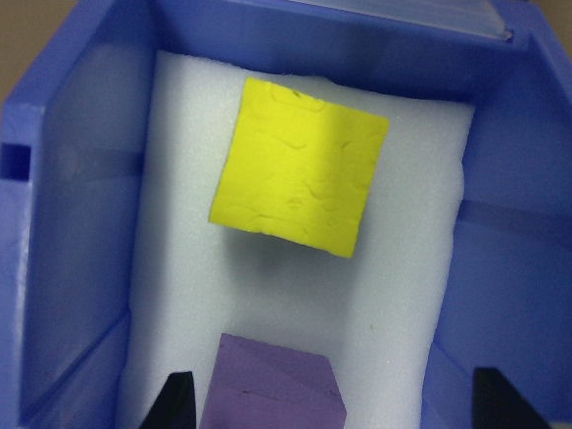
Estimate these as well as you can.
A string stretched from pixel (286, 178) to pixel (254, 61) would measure 8.5 centimetres.
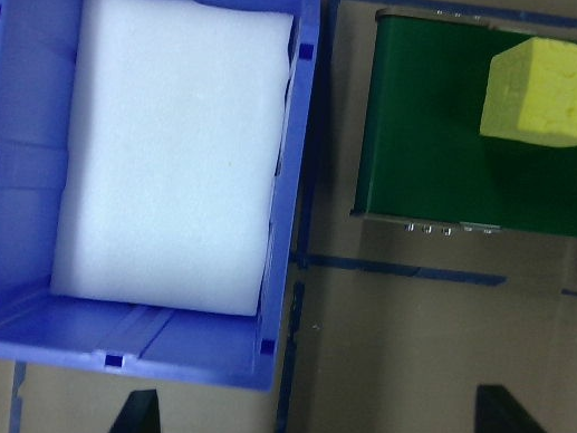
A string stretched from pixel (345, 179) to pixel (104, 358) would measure 24.6 centimetres.
